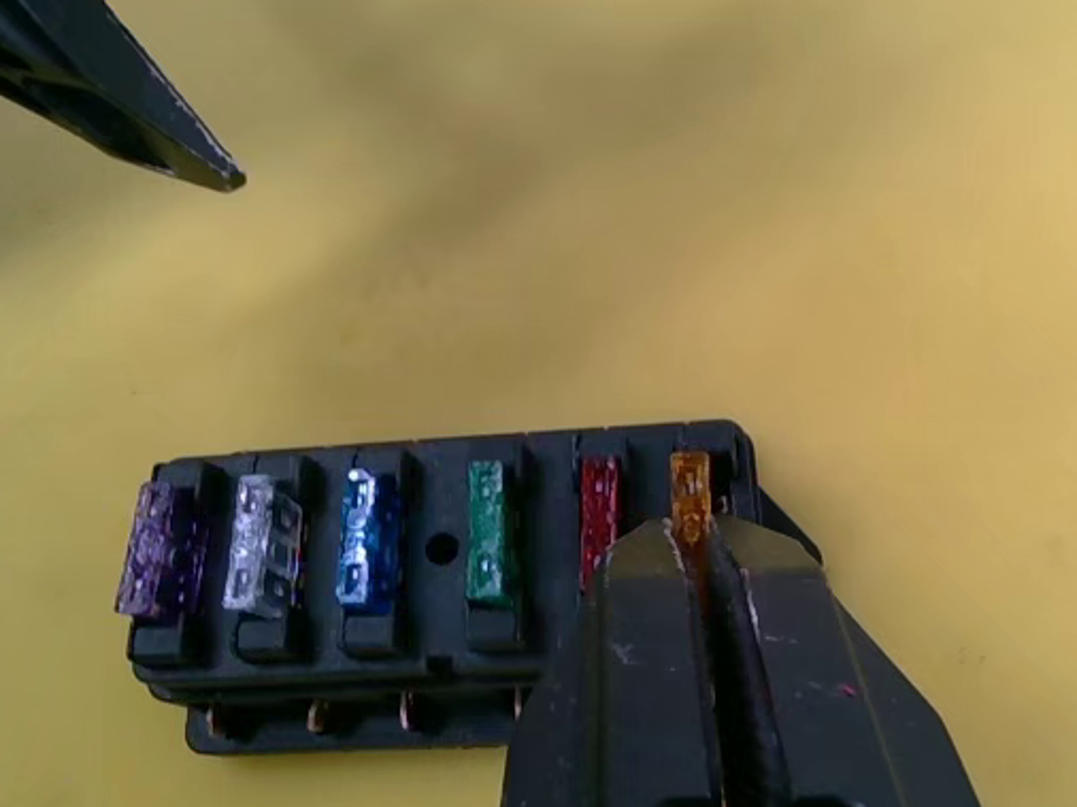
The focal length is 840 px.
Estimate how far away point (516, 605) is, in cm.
12.5
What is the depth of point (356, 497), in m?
0.129
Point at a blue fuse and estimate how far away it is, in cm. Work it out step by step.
Pixel: (369, 556)
Edges: (368, 471), (368, 612)
Apparent size = 612 - 471 = 141 px
Physical size ≈ 2.2 cm
Distance = focal length · physical size / apparent size = 840 · 2.2 / 141 = 13.1 cm
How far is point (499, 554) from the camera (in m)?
0.124
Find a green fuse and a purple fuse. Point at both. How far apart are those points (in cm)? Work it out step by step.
Green fuse: pixel (492, 567), depth ≈ 12.4 cm
Purple fuse: pixel (167, 552), depth ≈ 12.8 cm
Difference in the image plane ≈ 5.1 cm
Depth difference = 12.8 - 12.4 = 0.4 cm
Straight-line distance = √(difference in the image plane² + depth difference²) = √(5.1² + 0.4²) = 5.1 cm
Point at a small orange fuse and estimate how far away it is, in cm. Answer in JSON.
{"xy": [690, 467], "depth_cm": 11.1}
